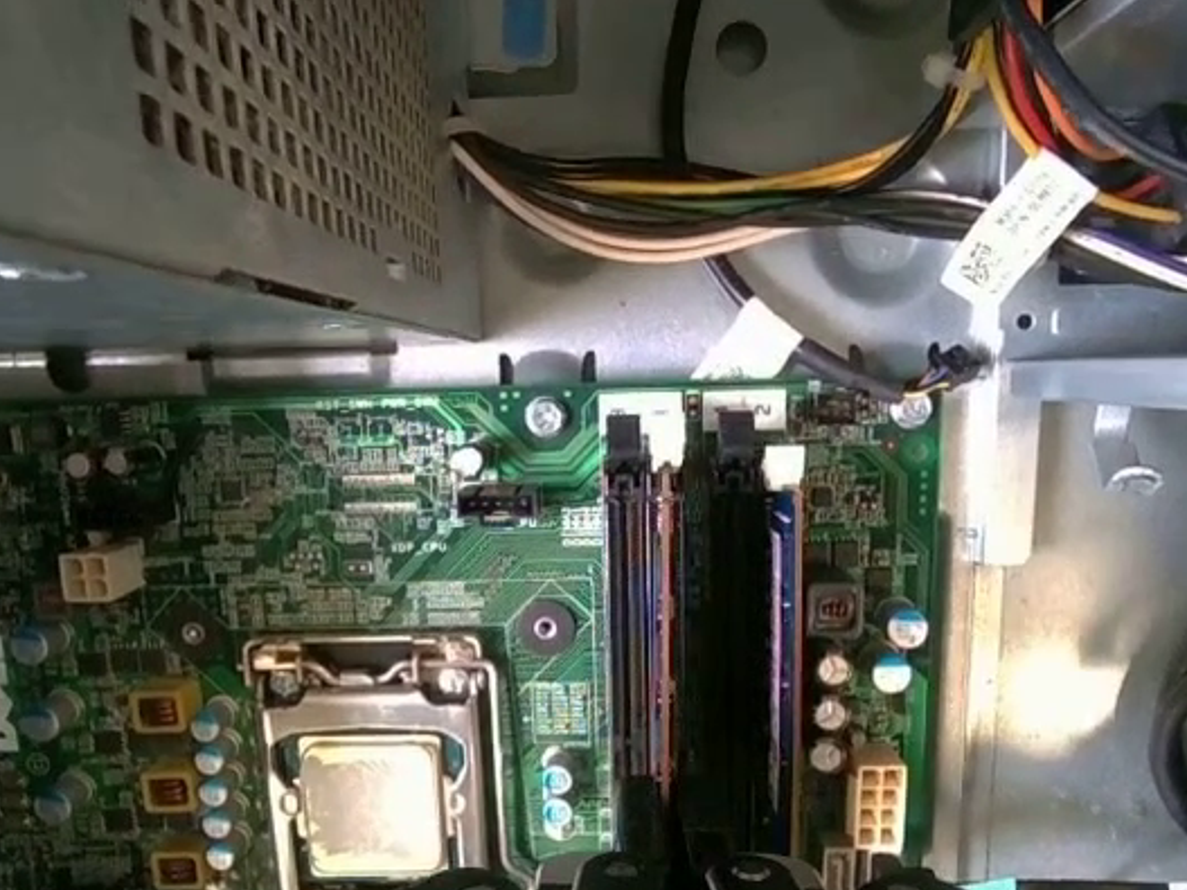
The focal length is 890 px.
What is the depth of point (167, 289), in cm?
6.4
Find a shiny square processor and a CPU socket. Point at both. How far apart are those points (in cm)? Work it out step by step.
Shiny square processor: pixel (375, 807), depth ≈ 18.9 cm
CPU socket: pixel (379, 724), depth ≈ 18.6 cm
Offset across the image ≈ 1.9 cm
Depth offset = 18.9 - 18.6 = 0.3 cm
Distance = sqrt(offset across the image^2 + depth offset^2) = sqrt(1.9^2 + 0.3^2) = 1.9 cm
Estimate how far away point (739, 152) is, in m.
0.18
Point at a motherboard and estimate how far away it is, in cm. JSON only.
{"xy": [235, 668], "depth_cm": 18.9}
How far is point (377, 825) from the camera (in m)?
0.19
